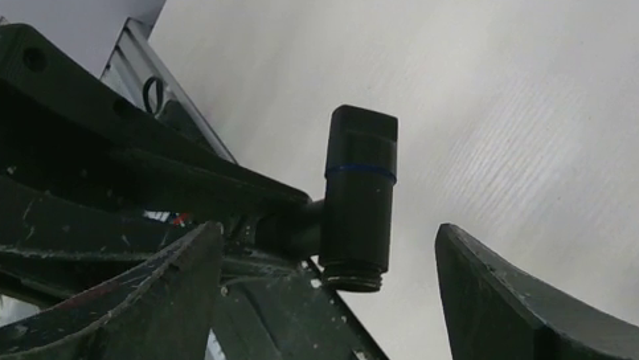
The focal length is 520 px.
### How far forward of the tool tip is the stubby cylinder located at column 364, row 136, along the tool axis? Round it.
4 centimetres or so.

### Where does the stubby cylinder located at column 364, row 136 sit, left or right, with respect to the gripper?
From what I can see, right.

